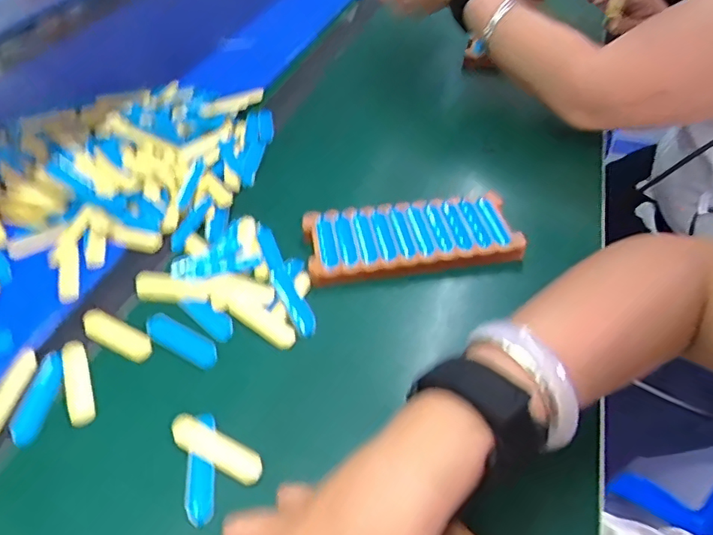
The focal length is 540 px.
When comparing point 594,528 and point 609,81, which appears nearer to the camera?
point 594,528

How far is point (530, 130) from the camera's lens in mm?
619

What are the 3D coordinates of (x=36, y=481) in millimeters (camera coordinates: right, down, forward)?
(-203, 136, 340)

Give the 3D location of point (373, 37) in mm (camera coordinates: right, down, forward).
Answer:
(23, -318, 741)

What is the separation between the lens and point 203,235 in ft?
1.558

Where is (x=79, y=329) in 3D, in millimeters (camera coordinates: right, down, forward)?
(-207, 47, 401)

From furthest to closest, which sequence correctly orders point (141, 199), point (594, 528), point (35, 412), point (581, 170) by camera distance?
point (581, 170)
point (141, 199)
point (35, 412)
point (594, 528)

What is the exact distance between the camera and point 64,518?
1.121 ft

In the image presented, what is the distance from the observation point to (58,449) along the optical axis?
1.147ft

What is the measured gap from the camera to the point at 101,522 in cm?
35.0

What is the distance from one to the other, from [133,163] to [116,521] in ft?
1.110

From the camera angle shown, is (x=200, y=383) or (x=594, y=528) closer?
(x=594, y=528)

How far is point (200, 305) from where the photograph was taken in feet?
1.356

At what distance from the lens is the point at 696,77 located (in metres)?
0.623

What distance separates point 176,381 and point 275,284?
101 millimetres

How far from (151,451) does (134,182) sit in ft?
0.877

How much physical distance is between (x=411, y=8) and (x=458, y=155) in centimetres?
22.5

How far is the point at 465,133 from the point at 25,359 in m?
0.596

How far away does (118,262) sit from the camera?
0.457 metres

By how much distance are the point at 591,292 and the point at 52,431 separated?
1.128ft

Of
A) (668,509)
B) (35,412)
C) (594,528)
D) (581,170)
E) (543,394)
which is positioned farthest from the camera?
(668,509)

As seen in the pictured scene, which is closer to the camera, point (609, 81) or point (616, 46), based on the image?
point (616, 46)

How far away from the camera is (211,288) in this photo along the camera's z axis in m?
0.422
